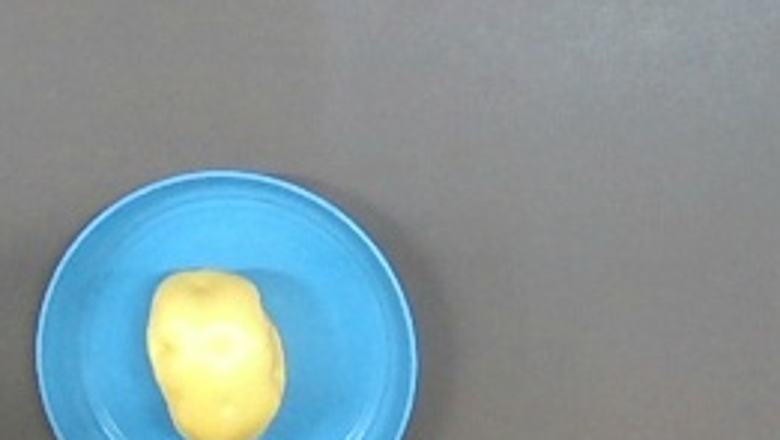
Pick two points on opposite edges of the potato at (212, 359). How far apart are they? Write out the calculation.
Physical size ~ 6.3 cm
Edges: (158, 381), (277, 333)
Apparent size = sqrt((277 - 158)**2 + (381 - 333)**2) = 128 px
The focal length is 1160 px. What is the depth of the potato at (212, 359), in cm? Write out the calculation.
Depth = focal length * physical size / apparent size = 1160 * 6.3 / 128 = 57.1 cm
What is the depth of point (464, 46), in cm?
59.4
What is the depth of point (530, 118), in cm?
60.0
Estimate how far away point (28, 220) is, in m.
0.62
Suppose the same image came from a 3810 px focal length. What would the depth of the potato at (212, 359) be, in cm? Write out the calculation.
Depth = focal length * physical size / apparent size = 3810 * 6.3 / 128 = 187.5 cm
